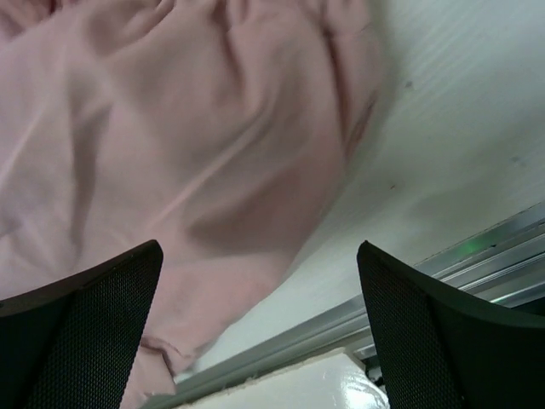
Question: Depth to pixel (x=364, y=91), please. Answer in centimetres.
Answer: 15.2 centimetres, roughly.

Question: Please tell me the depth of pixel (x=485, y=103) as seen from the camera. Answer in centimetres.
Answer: It's about 14.1 centimetres away.

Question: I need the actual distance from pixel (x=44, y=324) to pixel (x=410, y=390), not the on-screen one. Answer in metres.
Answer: Straight line: 0.096 metres.

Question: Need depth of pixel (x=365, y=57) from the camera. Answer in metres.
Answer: The camera is 0.146 metres from pixel (x=365, y=57).

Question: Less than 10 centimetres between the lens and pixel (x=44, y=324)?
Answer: Yep.

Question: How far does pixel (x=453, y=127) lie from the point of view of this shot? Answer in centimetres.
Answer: It's about 15.0 centimetres away.

